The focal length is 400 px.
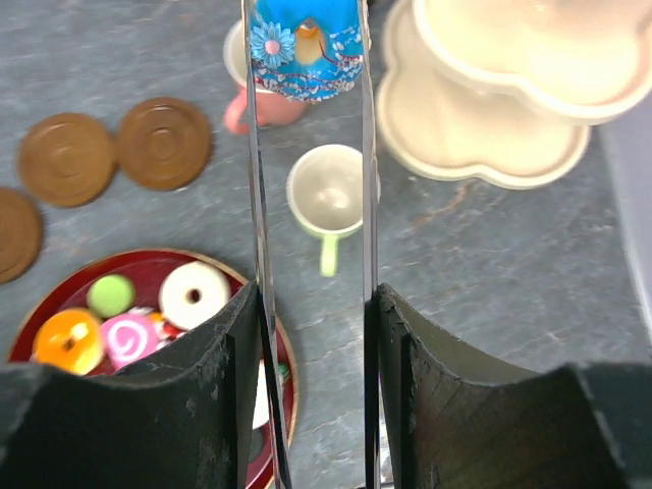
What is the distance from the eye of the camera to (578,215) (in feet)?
1.523

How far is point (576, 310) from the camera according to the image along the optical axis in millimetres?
450

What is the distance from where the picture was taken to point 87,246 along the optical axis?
1.461 ft

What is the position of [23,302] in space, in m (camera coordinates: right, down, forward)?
(-0.331, 0.062, 0.436)

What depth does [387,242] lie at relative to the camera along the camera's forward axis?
45.5cm

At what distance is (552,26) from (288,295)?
1.170 ft

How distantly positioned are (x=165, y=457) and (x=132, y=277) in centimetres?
41.8

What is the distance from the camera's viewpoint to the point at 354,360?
437 mm

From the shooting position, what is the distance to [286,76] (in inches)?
5.76

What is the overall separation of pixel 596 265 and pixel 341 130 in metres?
0.334

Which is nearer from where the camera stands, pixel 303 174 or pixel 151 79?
pixel 303 174

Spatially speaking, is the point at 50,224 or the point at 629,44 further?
the point at 50,224

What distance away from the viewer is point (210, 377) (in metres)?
0.077

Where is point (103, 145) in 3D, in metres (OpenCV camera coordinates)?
(-0.251, -0.114, 0.449)

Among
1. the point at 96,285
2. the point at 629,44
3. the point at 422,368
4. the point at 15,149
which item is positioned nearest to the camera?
the point at 422,368

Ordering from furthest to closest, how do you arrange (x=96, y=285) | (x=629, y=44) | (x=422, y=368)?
1. (x=96, y=285)
2. (x=629, y=44)
3. (x=422, y=368)

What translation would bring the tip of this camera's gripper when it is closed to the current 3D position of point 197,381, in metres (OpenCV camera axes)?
(-0.020, 0.006, -0.081)

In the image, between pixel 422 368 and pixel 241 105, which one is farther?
pixel 241 105

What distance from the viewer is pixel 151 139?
1.493ft

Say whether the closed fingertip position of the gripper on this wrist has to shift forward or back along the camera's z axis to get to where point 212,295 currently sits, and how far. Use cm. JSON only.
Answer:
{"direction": "forward", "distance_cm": 25.9}

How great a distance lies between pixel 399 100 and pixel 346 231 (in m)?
0.204

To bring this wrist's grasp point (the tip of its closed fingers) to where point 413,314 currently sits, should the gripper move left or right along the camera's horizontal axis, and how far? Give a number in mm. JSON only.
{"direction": "right", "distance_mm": 27}

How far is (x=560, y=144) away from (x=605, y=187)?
7.6 cm

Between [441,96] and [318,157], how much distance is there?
202mm

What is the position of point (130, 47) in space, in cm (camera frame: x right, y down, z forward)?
(-23.3, -24.0, 47.7)

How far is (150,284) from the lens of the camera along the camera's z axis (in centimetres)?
43.6

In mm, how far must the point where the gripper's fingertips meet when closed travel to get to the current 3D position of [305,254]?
302
